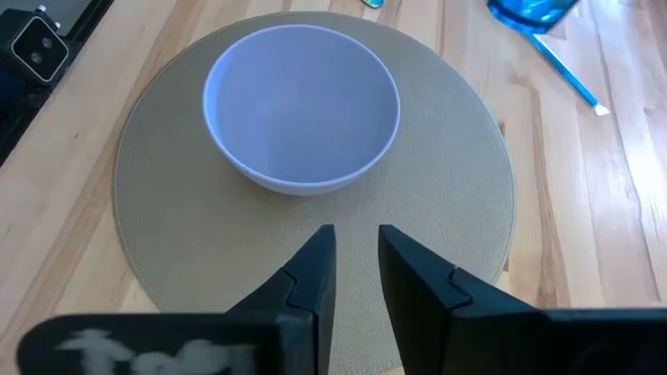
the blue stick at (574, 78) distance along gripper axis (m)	0.324
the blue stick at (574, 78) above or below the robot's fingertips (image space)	above
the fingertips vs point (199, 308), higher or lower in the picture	higher
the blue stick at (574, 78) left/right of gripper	right
